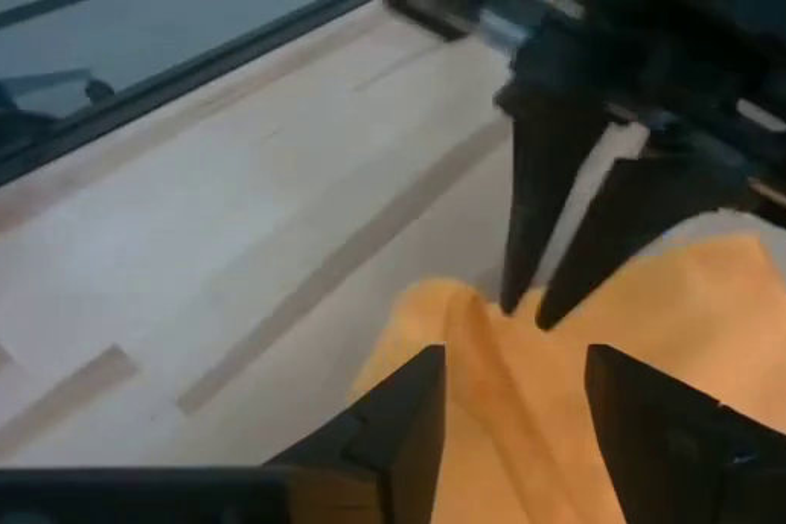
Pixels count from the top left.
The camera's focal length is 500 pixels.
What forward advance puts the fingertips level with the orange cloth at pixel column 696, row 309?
0.128 m.
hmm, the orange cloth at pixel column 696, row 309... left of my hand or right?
Right.
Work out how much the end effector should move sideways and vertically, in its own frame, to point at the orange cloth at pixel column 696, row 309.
Right: 0.103 m; down: 0.046 m.
